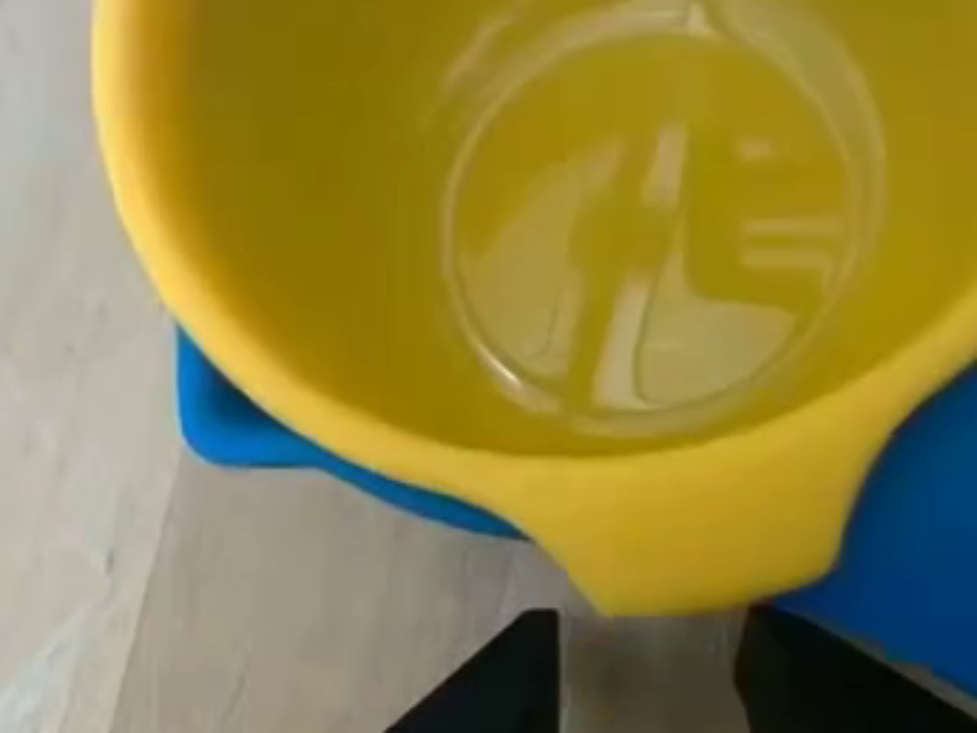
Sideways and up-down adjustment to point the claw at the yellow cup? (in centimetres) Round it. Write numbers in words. left: one centimetre; up: five centimetres
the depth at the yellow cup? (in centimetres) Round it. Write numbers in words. ten centimetres
